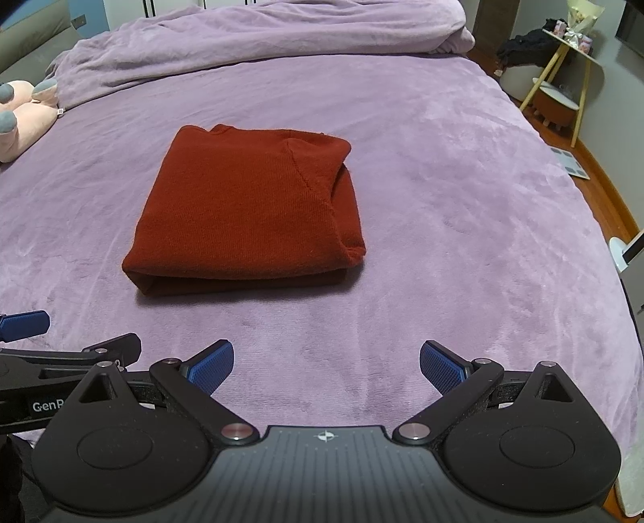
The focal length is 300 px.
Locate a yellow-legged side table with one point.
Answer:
[581,102]

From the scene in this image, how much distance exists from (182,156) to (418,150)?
1.052ft

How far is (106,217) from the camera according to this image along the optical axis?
1.104 ft

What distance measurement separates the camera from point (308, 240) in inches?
10.01

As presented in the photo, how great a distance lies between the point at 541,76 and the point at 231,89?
1.89 metres

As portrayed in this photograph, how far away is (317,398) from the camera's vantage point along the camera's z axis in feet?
0.74

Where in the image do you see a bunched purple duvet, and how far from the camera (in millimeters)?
(262,44), 594 millimeters

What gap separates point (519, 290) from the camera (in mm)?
266

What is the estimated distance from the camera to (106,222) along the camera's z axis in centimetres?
33.1

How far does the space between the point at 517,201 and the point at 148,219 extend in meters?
0.45

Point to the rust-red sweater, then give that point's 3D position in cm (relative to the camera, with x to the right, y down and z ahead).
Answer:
(250, 208), at (-6.8, -5.9, 26.6)

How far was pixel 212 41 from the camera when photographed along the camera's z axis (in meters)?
0.59

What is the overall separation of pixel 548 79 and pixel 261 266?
7.388ft

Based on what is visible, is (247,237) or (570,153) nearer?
(247,237)

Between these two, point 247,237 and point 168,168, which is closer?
point 247,237

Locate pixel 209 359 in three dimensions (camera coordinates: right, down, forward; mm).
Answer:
(-45, 34, 108)

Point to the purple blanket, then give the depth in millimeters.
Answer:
(462, 201), 343 millimeters

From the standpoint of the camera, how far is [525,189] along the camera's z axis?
36.4 cm

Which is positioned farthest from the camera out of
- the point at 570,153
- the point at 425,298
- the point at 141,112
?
the point at 570,153

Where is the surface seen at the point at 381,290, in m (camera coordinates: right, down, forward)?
(0.053, 0.016, 0.277)

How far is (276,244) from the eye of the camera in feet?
0.83
